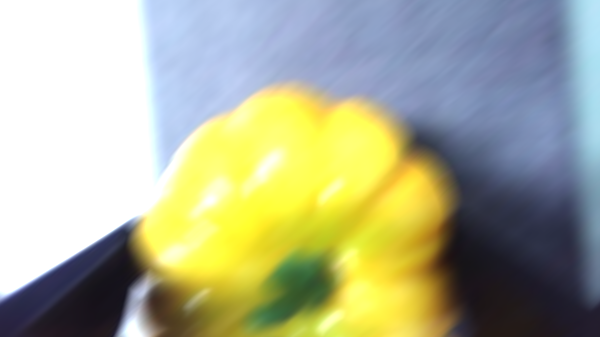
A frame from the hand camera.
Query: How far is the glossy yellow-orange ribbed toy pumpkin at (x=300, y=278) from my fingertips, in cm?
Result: About 1.7 cm
